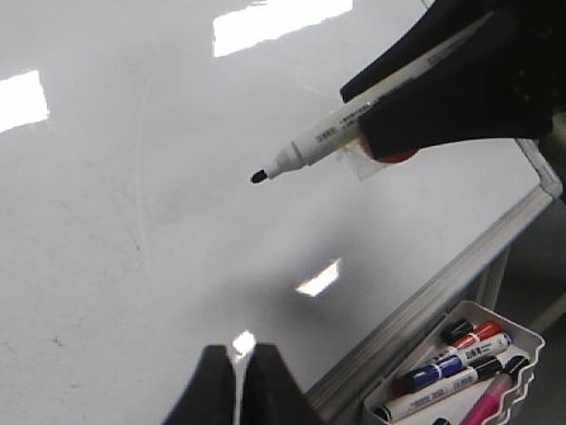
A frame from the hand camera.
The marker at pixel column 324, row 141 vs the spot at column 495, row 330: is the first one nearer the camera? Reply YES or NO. YES
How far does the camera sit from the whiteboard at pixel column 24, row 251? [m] Somewhere near 0.264 m.
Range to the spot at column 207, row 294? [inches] The spot at column 207, row 294 sits about 12.3 in away.
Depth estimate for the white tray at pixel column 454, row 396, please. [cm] 57.9 cm or so.
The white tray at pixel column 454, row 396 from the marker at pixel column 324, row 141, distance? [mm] Around 393 mm, point to point.
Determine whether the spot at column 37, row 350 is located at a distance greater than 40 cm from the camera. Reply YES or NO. NO
